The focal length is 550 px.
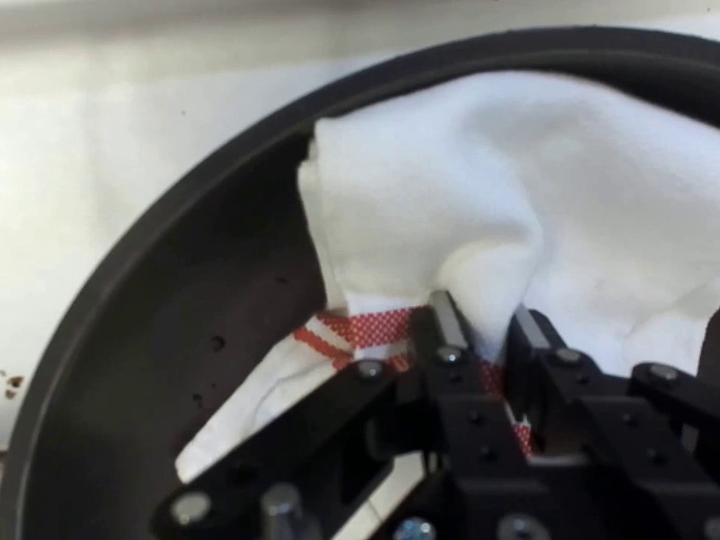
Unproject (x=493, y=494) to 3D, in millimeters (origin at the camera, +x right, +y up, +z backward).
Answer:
(19, -32, -78)

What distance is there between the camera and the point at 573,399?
0.343ft

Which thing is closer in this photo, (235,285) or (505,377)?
(505,377)

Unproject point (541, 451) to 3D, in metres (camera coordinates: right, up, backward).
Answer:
(0.040, -0.040, -0.120)

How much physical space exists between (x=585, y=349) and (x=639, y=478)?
8.4 centimetres

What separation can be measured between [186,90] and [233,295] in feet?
0.232

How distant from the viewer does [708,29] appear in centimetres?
18.9

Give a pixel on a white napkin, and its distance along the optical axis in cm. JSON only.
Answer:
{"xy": [603, 196], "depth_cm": 15.0}

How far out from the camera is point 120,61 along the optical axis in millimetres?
185

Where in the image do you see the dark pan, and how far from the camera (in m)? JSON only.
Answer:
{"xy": [244, 247], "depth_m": 0.180}

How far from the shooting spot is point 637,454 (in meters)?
0.089

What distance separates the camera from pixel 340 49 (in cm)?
18.5

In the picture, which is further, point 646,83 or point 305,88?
point 305,88

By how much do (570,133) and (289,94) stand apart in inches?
3.64

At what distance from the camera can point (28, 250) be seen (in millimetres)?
194

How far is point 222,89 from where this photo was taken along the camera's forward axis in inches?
7.30

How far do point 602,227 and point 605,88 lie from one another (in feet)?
0.124

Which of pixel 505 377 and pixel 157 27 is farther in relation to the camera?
pixel 157 27

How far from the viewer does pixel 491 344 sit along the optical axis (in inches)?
5.76
